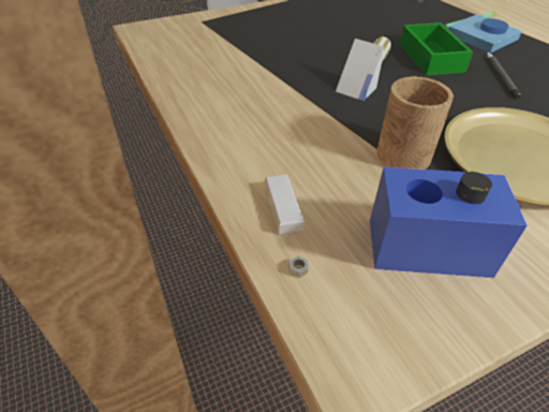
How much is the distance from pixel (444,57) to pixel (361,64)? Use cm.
13.6
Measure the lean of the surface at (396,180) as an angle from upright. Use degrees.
90
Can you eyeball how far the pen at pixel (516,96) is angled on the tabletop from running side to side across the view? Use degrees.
88
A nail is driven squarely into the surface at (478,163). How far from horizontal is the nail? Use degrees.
90
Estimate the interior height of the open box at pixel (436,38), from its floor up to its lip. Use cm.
2.7
